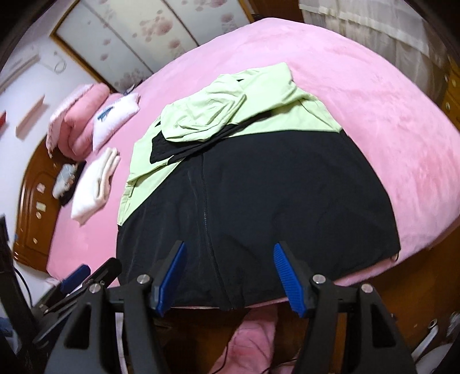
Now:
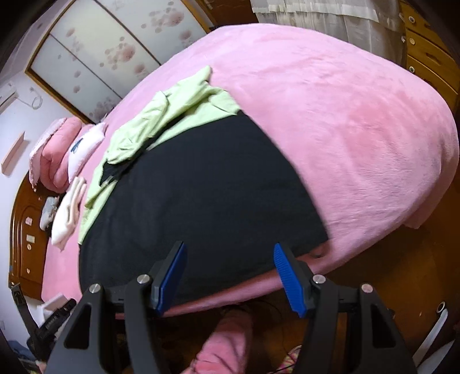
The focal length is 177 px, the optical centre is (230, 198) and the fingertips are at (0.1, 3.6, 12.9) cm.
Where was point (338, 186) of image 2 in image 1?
[408, 215]
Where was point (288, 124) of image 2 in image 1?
[381, 157]
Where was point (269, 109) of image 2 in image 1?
[365, 136]
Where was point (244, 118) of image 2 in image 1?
[347, 138]
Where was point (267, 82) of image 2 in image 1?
[357, 106]
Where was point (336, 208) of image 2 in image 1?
[405, 229]
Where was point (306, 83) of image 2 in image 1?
[390, 121]
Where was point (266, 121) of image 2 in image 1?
[364, 148]
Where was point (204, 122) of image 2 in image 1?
[306, 129]
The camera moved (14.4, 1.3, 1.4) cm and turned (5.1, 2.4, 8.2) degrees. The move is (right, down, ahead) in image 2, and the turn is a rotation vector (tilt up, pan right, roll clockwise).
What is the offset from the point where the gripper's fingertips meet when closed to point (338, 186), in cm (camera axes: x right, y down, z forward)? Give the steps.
In image 1: (408, 215)
Lens distortion: too large to triangulate
Depth ≈ 14.3 cm
Right of the camera ≈ 10.1 cm
Down from the camera ≈ -1.0 cm
From the fingertips = (right, down, depth) - fingertips = (10.1, -1.0, 14.3) - (0.1, 3.6, 12.9) = (10.0, -4.6, 1.4) cm
Is that point where the fingertips would close? no
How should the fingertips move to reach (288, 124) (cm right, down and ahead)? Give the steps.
In image 1: (381, 157)
Lens distortion: too large to triangulate
Depth ≈ 19.3 cm
Right of the camera ≈ 7.0 cm
Down from the camera ≈ -8.9 cm
From the fingertips = (right, down, depth) - fingertips = (7.0, -8.9, 19.3) - (0.1, 3.6, 12.9) = (6.9, -12.5, 6.4) cm
Is that point where the fingertips would close? no
